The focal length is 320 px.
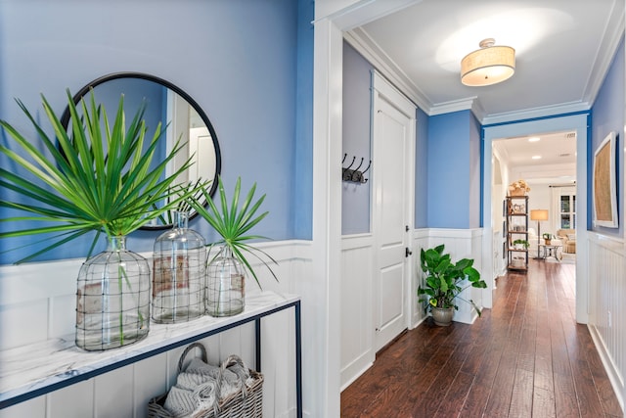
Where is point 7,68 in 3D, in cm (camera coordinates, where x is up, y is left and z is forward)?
(36, 78, 83)

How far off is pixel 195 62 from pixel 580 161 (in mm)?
4132

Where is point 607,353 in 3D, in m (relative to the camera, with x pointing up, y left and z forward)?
(-1.10, -2.24, 2.47)

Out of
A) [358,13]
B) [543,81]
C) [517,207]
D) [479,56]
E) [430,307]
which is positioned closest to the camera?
[358,13]

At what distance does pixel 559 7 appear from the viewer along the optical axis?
1.98 m

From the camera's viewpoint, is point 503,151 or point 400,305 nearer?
point 400,305

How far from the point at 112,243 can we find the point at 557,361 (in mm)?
3185

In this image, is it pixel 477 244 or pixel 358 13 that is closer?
pixel 358 13

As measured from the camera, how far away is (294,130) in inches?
71.7

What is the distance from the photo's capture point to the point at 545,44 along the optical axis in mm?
2402

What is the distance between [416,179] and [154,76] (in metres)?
2.82

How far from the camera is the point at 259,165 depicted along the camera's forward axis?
5.26 feet

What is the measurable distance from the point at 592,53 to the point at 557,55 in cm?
25

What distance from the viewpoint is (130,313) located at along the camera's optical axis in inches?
34.4

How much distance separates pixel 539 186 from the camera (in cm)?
1055

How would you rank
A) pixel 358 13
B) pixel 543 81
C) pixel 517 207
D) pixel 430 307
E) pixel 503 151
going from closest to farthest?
pixel 358 13, pixel 543 81, pixel 430 307, pixel 503 151, pixel 517 207

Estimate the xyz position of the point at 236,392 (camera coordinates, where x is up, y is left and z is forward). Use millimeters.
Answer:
(-650, 273, 1155)

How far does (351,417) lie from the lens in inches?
72.7

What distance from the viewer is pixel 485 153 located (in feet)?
13.9

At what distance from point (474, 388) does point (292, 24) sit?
8.35ft

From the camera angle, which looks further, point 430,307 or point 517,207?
point 517,207

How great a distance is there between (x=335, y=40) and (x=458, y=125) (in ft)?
7.88

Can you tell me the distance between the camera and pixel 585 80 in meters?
3.05
